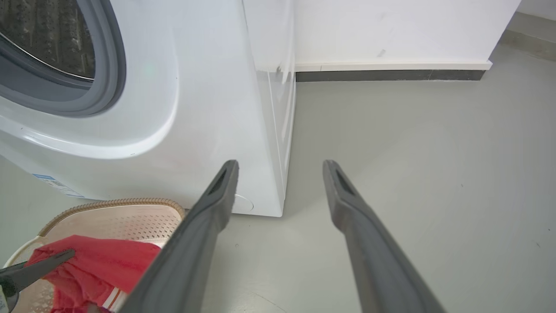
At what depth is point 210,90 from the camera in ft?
0.74

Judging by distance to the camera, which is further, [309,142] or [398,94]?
[398,94]

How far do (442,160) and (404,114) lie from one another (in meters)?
0.19

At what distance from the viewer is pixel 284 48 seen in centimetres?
43.2

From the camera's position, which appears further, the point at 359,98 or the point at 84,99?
the point at 359,98

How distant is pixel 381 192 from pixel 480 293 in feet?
0.83

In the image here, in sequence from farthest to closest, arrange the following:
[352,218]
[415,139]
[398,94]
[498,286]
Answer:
[398,94] > [415,139] > [498,286] > [352,218]

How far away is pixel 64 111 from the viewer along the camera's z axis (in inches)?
12.54

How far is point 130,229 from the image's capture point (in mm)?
467

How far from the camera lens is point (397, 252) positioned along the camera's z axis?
6.5 centimetres

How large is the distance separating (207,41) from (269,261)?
0.42 m

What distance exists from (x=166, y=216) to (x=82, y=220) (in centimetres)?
17.2

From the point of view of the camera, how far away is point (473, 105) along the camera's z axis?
67.2 centimetres

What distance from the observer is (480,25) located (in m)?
0.63

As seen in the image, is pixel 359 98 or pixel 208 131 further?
pixel 359 98

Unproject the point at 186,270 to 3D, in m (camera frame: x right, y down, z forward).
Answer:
(-0.026, 0.035, 0.062)

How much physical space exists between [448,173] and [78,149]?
813 millimetres

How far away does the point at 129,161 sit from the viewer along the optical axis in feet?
1.19

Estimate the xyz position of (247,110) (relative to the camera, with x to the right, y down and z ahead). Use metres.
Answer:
(-0.032, -0.048, 0.243)

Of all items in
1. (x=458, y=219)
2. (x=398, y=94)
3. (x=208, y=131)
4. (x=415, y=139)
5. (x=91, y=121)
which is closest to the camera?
(x=208, y=131)

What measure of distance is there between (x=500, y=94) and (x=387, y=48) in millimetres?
418

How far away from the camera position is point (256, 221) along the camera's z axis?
19.94 inches

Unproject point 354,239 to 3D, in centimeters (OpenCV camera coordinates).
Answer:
(2.8, 3.1, 7.6)
